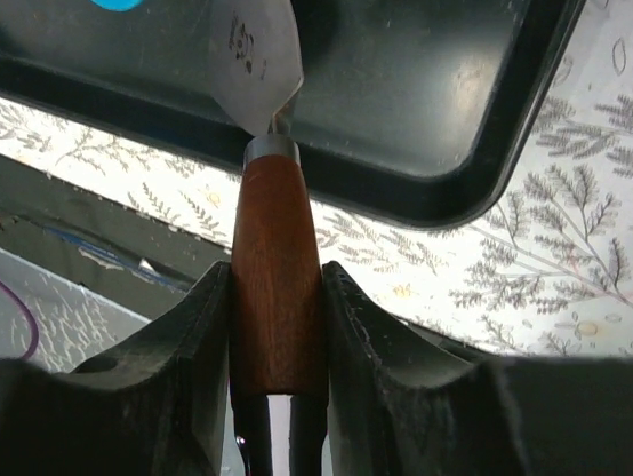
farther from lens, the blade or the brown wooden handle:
the blade
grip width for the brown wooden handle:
22 mm
